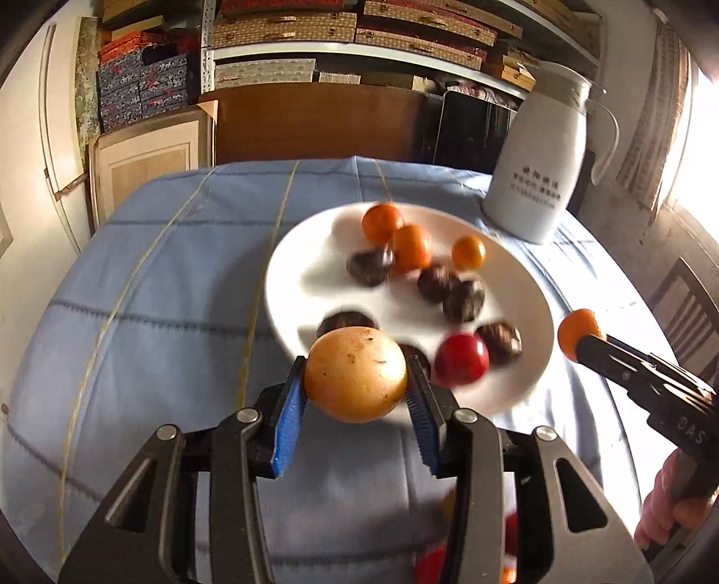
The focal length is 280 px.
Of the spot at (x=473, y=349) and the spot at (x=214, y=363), the spot at (x=214, y=363) is lower.
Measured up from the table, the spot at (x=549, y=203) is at 7 centimeters.
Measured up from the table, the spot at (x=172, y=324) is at 0 centimeters.
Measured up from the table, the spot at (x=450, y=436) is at 10 centimeters.
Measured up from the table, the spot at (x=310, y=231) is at 3 centimeters.
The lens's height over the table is 18 centimeters.
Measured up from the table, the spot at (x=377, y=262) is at 4 centimeters.
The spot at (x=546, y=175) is 11 centimeters above the table.
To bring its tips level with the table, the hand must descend 6 centimeters.
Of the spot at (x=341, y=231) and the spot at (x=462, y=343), the spot at (x=341, y=231) is lower.
